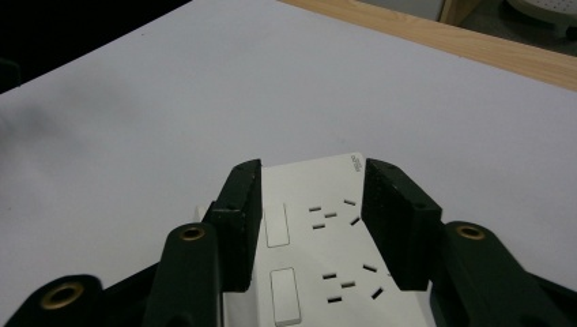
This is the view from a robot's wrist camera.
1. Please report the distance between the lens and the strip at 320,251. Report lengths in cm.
About 17 centimetres.
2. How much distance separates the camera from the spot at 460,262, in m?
The spot at 460,262 sits about 0.06 metres away.
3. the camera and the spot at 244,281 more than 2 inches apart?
yes
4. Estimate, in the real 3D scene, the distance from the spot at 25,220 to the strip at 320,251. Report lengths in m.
roughly 0.24 metres
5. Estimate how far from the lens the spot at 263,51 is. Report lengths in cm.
About 36 centimetres from the camera.
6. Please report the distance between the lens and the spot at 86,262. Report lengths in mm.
213 millimetres from the camera.
